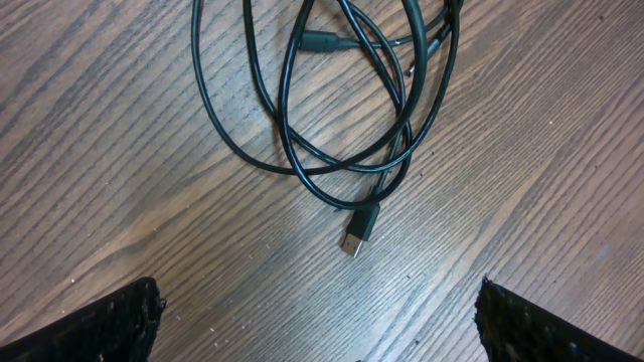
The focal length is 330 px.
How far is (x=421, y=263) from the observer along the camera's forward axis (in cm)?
23.8

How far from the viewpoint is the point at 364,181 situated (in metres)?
0.225

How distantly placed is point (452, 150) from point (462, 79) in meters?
0.051

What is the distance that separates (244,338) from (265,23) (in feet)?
0.673

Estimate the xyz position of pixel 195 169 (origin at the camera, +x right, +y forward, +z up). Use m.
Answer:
(-0.079, 0.203, 0.008)

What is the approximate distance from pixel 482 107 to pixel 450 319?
6.31 inches

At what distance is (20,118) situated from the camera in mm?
184

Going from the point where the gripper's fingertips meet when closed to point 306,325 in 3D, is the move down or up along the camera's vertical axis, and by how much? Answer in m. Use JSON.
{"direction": "down", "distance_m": 0.065}

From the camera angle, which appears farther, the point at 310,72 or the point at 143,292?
the point at 310,72

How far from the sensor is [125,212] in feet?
0.648

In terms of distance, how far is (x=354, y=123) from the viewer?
8.68 inches

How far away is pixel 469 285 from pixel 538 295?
0.212 ft

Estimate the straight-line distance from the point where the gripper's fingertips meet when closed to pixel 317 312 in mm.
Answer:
142

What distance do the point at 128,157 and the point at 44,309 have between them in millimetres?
103

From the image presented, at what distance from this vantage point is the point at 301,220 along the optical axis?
0.219 m

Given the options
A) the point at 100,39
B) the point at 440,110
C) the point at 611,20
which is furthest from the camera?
the point at 611,20

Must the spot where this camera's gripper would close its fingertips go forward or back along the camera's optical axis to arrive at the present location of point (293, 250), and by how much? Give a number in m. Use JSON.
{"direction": "forward", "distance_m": 0.124}

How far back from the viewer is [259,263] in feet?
0.707

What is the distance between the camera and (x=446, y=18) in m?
0.227

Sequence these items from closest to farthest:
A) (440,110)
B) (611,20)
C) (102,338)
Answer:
(102,338), (440,110), (611,20)

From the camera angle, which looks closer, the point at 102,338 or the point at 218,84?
the point at 102,338

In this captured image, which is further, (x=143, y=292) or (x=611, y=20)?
(x=611, y=20)

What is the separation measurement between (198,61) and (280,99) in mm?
55

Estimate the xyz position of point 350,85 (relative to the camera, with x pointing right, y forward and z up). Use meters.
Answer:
(0.018, 0.218, 0.064)

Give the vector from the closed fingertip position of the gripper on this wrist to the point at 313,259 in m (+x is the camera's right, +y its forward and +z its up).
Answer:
(-0.006, 0.127, -0.019)

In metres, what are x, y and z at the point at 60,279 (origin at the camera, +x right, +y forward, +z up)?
(-0.157, 0.193, -0.058)

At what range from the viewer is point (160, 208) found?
20.1cm
